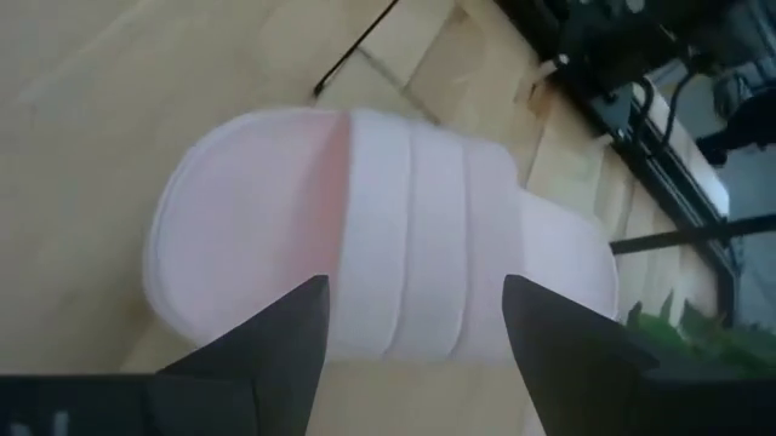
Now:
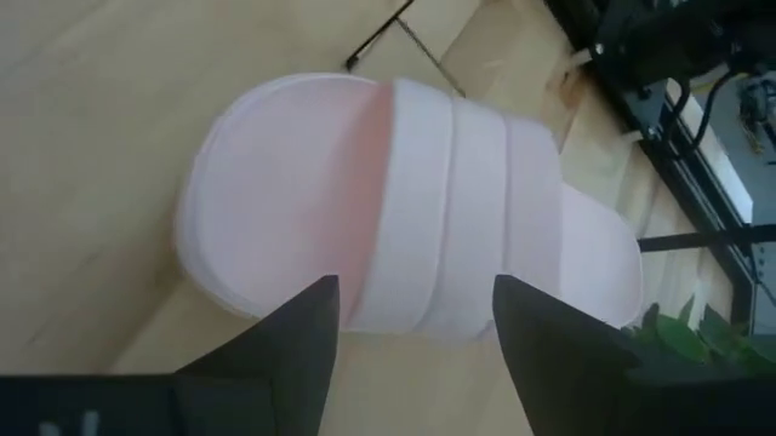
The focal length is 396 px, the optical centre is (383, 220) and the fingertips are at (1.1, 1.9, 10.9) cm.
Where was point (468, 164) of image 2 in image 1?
[428, 188]
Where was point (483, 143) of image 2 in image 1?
[441, 167]
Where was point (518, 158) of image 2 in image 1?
[478, 178]
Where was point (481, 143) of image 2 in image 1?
[440, 167]
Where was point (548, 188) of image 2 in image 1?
[508, 201]
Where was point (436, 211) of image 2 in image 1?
[398, 230]
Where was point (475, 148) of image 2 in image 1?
[434, 172]
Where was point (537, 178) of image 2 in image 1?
[498, 197]
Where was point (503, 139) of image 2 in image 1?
[462, 162]
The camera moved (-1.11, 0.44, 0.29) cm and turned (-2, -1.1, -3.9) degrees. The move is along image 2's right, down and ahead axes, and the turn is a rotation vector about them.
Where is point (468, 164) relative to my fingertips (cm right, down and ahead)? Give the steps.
Same point in image 1: (428, 188)
Lens distortion: small
Corrected for the turn = (428, 188) rotated by (2, 1.1, 3.9) degrees = (438, 177)
Disparity in x = 438 - 468 = -30 px
Pixels from centre = 438 - 383 = 55 px
Depth = (focal length * move right - pixels from centre * move ahead) / disparity = (396 * (-1.11) - 55 * 0.29) / (-30) = (-439.56 - 15.95) / (-30) = -455.51 / (-30) = 15.2 cm
Right of the camera = (x - centre x) * depth / focal length = (468 - 383) * 15.2 / 396 = 3.3 cm
Down from the camera = (y - centre y) * depth / focal length = (164 - 220) * 15.2 / 396 = -2.1 cm
From the fingertips = (right, down, depth) - fingertips = (3.3, -2.1, 15.2) - (1.1, 1.9, 10.9) = (2.2, -4.0, 4.3) cm
Between the fingers? no
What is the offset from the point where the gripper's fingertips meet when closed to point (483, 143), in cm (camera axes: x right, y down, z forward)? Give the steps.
Same point in image 1: (441, 167)
Lens distortion: small
Corrected for the turn = (441, 167) rotated by (2, 1.1, 3.9) degrees = (453, 157)
Disparity in x = 453 - 483 = -30 px
Pixels from centre = 453 - 383 = 70 px
Depth = (focal length * move right - pixels from centre * move ahead) / disparity = (396 * (-1.11) - 70 * 0.29) / (-30) = (-439.56 - 20.3) / (-30) = -459.86 / (-30) = 15.3 cm
Right of the camera = (x - centre x) * depth / focal length = (483 - 383) * 15.3 / 396 = 3.9 cm
Down from the camera = (y - centre y) * depth / focal length = (143 - 220) * 15.3 / 396 = -3.0 cm
From the fingertips = (right, down, depth) - fingertips = (3.9, -3.0, 15.3) - (1.1, 1.9, 10.9) = (2.8, -4.9, 4.4) cm
Between the fingers? no
